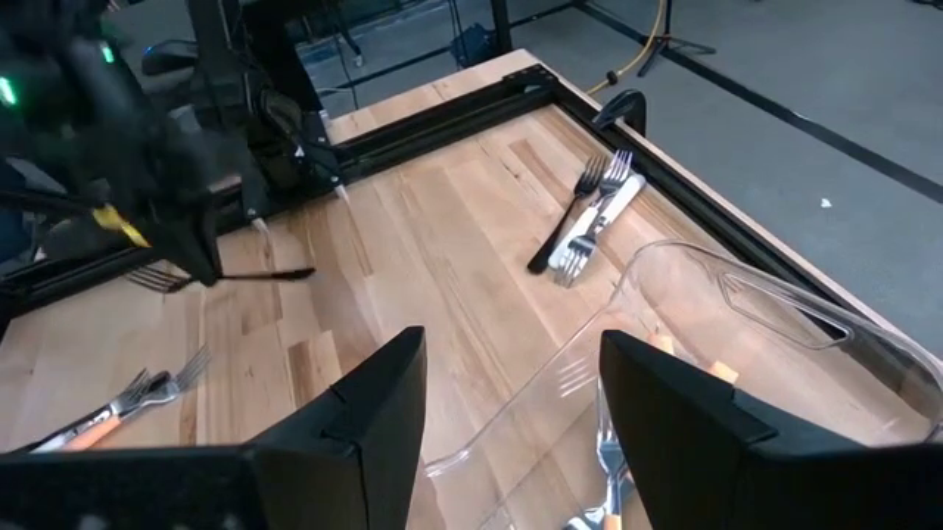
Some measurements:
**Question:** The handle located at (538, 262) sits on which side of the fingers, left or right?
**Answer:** Right.

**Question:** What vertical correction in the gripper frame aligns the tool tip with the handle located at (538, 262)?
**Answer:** Down by 10.6 centimetres.

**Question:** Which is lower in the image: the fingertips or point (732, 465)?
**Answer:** Point (732, 465).

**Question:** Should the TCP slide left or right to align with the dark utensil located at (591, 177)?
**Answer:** Right.

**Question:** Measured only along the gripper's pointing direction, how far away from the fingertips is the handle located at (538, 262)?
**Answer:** Approx. 33.8 centimetres.

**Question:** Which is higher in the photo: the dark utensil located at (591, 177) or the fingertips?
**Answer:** The dark utensil located at (591, 177).

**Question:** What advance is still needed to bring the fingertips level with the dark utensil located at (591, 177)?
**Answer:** Approx. 43.4 centimetres.

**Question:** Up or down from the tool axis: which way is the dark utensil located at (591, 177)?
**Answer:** Down.

